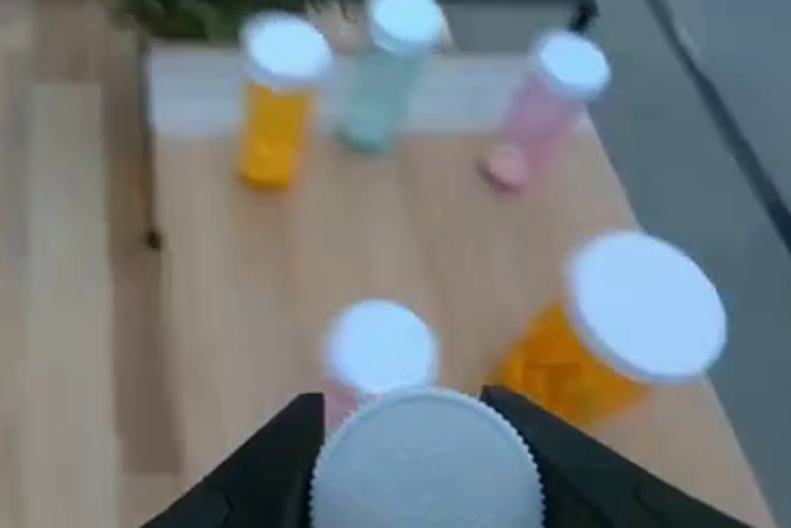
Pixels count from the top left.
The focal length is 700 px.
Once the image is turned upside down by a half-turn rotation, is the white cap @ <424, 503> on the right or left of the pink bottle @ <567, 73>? right
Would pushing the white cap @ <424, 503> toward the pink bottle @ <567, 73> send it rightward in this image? yes
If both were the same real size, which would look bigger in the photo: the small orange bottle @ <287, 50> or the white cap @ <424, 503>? the white cap
